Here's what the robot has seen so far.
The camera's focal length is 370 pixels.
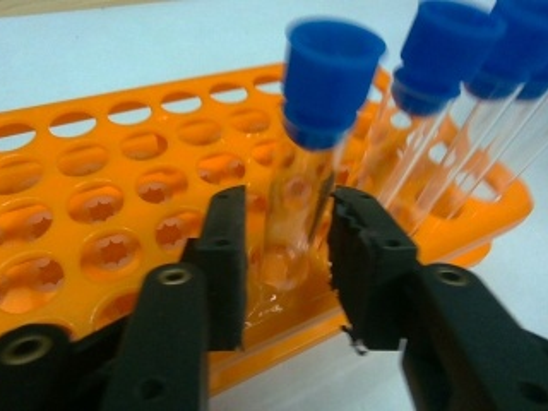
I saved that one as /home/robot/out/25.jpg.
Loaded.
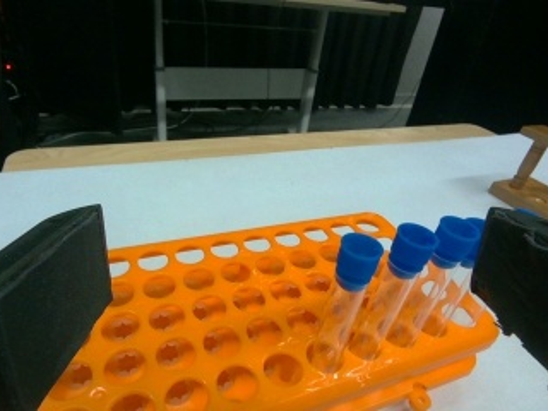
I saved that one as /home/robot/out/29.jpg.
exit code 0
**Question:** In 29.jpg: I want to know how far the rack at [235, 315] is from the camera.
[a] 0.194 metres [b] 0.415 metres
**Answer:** [a]

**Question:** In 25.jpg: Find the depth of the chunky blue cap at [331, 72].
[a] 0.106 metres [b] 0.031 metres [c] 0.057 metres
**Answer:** [c]

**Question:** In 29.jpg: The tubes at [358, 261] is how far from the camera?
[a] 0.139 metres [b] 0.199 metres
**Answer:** [a]

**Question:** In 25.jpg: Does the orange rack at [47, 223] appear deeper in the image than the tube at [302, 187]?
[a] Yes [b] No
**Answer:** [a]

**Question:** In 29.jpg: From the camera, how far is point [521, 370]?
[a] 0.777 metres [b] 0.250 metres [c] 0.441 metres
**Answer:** [b]

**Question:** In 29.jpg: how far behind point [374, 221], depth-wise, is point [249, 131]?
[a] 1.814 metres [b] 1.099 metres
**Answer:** [a]

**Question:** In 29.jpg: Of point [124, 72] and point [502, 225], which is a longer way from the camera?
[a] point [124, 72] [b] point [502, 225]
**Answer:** [a]

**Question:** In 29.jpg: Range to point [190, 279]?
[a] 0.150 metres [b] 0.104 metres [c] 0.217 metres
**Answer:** [c]

